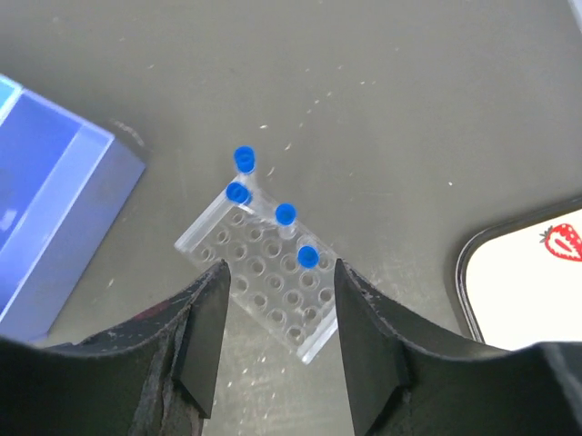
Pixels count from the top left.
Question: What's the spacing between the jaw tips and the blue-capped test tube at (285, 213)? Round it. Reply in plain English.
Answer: From the fingertips, the distance to the blue-capped test tube at (285, 213) comes to 7 cm.

